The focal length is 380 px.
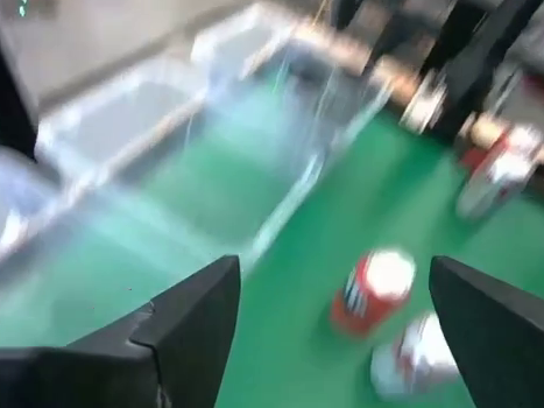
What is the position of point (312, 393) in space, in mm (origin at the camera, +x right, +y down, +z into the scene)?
(46, 212, 418)

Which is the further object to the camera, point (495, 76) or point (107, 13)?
point (107, 13)

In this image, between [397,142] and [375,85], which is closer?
[375,85]

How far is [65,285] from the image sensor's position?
1.480ft

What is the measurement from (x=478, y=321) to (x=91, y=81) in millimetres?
2187

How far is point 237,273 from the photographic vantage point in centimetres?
10.0

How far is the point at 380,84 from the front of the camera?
1.780 ft

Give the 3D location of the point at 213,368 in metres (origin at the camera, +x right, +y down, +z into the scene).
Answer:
(-0.013, 0.037, 0.085)

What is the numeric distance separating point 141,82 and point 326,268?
334mm

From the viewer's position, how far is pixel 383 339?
467 millimetres

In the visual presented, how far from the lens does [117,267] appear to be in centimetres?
47.2

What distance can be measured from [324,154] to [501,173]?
278 mm

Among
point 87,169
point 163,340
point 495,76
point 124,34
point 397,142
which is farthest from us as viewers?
point 124,34

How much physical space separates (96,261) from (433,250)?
47.4 centimetres

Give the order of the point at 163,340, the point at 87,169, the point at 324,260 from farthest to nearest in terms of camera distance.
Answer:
the point at 324,260 → the point at 87,169 → the point at 163,340

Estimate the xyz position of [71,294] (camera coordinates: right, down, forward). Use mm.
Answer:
(-227, 103, 446)

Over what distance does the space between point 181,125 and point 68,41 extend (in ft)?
6.560

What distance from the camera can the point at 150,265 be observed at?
481 mm

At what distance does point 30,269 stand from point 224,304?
45.4 centimetres

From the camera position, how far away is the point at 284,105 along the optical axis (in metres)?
0.522

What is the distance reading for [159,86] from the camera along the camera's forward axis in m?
0.488

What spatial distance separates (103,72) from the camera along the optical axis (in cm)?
199.8

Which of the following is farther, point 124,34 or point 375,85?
point 124,34
